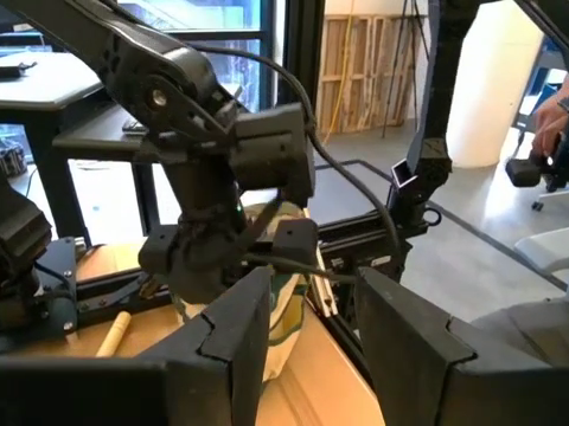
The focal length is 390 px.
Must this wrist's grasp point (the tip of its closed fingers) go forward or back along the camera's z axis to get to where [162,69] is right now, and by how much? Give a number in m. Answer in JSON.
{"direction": "forward", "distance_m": 0.170}

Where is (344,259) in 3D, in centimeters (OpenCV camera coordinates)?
(9.9, 7.8, 64.0)

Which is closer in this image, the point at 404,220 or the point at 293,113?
the point at 293,113

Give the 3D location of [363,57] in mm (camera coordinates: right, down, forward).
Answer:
(671, -1330, 3293)

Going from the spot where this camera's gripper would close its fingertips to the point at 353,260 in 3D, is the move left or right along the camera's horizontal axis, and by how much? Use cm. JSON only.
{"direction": "right", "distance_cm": 10.7}

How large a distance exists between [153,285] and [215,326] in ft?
1.537

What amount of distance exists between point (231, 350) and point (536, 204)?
2926 mm

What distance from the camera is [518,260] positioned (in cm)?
200.9

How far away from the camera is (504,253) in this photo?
2057 millimetres

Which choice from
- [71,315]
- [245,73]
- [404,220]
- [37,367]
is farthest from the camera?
[245,73]

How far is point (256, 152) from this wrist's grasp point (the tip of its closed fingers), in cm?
21.9

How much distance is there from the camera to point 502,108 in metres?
2.869

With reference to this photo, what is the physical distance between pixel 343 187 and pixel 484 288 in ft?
3.552

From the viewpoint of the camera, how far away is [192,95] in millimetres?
292

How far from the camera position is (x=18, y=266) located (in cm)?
40.5

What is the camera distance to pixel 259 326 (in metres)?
0.080

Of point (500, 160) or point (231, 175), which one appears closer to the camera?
point (231, 175)

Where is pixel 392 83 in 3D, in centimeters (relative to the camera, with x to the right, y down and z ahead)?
(98.1, -117.5, 350.0)

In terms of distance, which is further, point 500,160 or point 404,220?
point 500,160

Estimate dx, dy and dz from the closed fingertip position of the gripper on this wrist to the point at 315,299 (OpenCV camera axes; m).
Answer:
(0.036, 0.101, 0.425)

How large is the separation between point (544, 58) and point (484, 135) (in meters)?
0.824

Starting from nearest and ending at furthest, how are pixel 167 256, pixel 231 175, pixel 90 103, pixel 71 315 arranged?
pixel 231 175
pixel 167 256
pixel 71 315
pixel 90 103

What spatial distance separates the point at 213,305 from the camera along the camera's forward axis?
7.7cm

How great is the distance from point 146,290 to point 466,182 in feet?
9.128

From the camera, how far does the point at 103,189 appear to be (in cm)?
239.5

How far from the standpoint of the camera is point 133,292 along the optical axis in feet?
1.624

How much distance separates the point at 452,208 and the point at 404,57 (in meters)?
1.663
